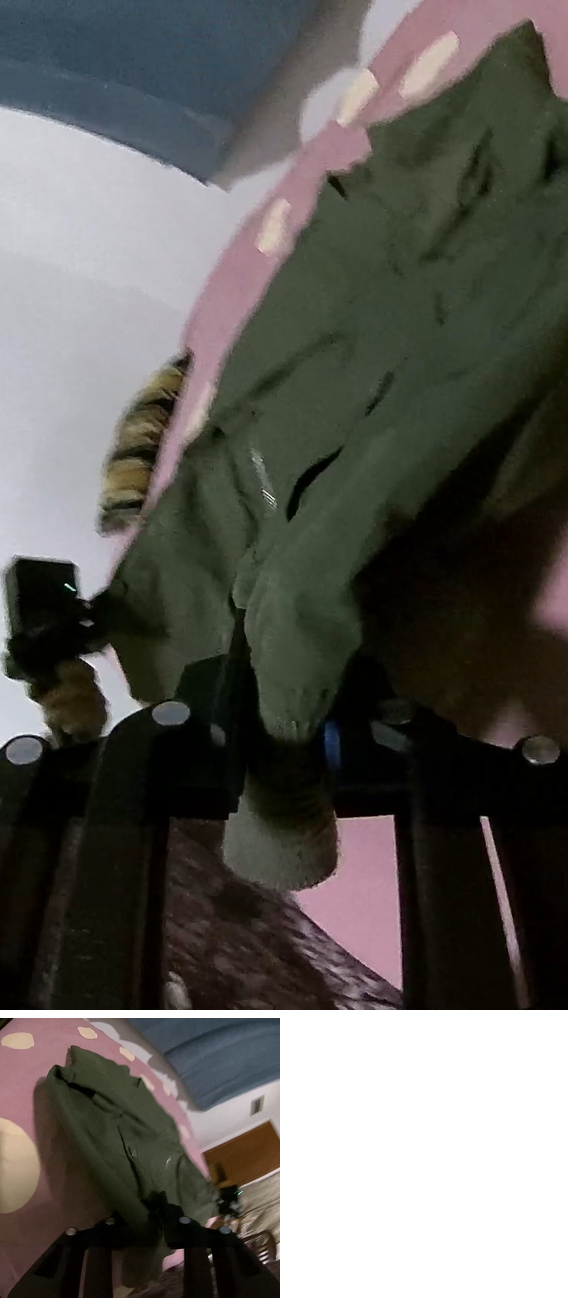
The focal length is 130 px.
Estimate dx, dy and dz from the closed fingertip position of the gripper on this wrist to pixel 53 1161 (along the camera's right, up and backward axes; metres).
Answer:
(-0.112, 0.036, -0.005)

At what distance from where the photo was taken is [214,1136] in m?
1.881

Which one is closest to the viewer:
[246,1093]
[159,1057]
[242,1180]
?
[159,1057]

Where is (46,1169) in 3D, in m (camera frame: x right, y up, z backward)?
(-0.108, -0.012, -0.124)

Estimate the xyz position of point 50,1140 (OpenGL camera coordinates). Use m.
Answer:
(-0.114, 0.023, -0.138)

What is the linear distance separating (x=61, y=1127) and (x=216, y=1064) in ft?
3.806

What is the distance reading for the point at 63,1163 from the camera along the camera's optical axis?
5.65 inches

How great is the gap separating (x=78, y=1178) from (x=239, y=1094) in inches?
60.58

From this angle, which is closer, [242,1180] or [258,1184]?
[258,1184]

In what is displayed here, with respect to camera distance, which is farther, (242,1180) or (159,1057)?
(242,1180)

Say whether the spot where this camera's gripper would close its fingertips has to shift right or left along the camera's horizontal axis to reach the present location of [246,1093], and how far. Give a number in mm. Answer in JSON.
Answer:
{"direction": "right", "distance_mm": 1218}

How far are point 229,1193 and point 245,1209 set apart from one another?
1673 millimetres

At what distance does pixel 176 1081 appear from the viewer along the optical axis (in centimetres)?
97.3

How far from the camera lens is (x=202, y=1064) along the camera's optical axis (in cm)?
74.5

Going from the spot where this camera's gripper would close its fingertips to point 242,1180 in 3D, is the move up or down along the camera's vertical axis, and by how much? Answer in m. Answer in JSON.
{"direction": "down", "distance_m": 0.306}

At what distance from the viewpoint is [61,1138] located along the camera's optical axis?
152 millimetres

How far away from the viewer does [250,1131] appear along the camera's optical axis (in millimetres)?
1674

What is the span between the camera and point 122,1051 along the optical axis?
47.0 centimetres

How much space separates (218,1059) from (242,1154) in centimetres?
167.2

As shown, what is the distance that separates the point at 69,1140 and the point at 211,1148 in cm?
249.3

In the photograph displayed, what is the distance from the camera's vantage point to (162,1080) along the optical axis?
958mm

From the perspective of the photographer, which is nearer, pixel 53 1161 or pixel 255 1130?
pixel 53 1161

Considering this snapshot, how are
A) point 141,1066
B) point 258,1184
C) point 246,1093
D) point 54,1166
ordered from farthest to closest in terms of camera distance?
point 258,1184
point 246,1093
point 141,1066
point 54,1166

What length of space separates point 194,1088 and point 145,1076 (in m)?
0.615

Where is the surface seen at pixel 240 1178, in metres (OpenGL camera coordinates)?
(1.584, -0.305, -1.614)

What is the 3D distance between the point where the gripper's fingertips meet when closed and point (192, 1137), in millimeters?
907

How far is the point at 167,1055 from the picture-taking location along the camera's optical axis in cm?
67.5
